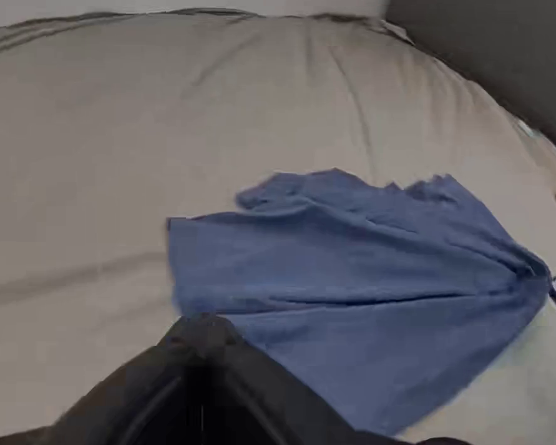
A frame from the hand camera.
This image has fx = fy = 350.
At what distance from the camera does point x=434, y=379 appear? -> 12.8 in.
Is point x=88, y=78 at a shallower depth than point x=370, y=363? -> No.
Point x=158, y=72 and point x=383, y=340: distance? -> 26.9 in.
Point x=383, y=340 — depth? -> 13.6 in.
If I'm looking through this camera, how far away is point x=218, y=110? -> 24.1 in.
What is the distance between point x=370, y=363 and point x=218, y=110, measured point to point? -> 19.1 in.
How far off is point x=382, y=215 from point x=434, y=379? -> 8.7 in.
